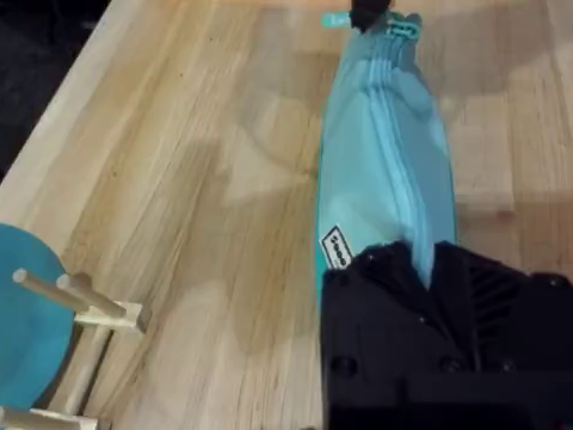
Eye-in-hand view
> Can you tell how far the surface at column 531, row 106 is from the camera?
32.7 cm
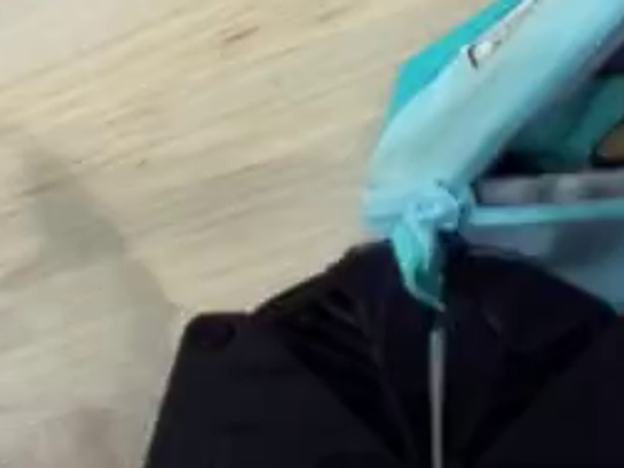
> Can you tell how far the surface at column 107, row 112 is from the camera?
30.0 cm
